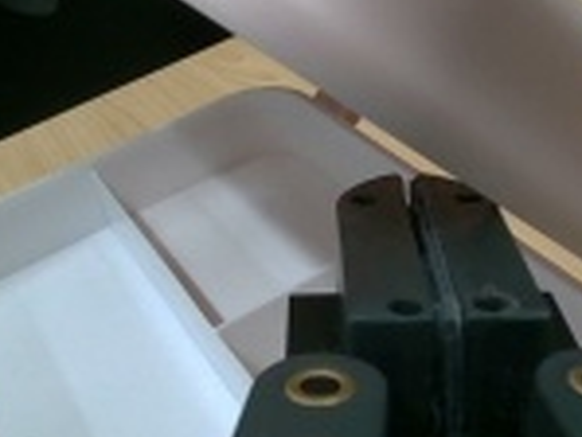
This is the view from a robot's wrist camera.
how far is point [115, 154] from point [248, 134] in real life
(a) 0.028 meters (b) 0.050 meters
b
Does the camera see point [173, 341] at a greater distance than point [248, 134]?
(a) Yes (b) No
b
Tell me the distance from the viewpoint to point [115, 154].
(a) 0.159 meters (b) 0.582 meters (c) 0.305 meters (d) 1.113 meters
c
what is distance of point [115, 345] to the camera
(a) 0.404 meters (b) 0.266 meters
b
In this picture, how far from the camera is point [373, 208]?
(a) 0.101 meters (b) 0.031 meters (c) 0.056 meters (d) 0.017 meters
a
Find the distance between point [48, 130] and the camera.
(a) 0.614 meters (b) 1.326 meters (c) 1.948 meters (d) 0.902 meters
a
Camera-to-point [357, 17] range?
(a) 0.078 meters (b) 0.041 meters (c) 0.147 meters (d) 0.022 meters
a
